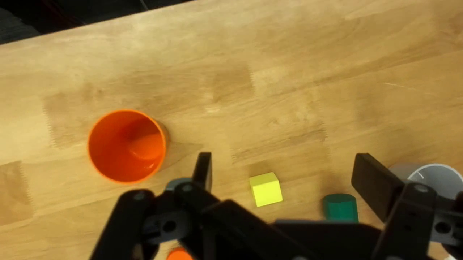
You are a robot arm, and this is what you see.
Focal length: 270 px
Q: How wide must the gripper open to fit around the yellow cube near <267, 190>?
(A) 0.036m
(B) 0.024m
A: (A) 0.036m
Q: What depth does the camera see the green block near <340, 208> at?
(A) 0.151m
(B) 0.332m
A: (B) 0.332m
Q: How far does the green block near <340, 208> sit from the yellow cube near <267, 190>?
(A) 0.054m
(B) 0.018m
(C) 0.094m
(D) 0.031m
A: (C) 0.094m
